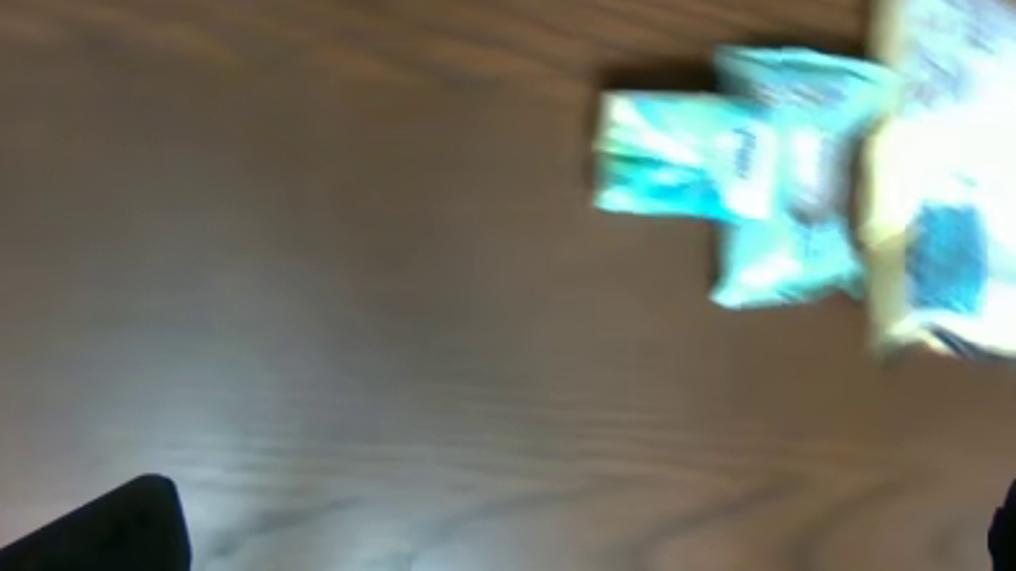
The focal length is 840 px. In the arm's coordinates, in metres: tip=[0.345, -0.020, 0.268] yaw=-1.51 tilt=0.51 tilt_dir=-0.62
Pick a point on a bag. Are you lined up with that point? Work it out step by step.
Bag: at (976, 189)
Spot straight below the gripper: (364, 269)
Gap right in the image ≈ 0.283 m
Gap up in the image ≈ 0.036 m
Image right, in the arm's axes = (cos(yaw), sin(yaw)) = (cos(-1.51), sin(-1.51)) = (0.061, -0.998)
Image up, in the arm's axes = (-sin(yaw), cos(yaw)) = (0.998, 0.061)
Move = gap right · image right + gap up · image up = 0.283 · (0.061, -0.998) + 0.036 · (0.998, 0.061) = (0.053, -0.280) m
New position = tip + move = (0.345, -0.020) + (0.053, -0.280) = (0.398, -0.300) m
Distance to move = √(0.053² + (-0.280)²) = 0.285 m
Lined up (within 0.02 m)? 0.285 ≥ 0.02, so no
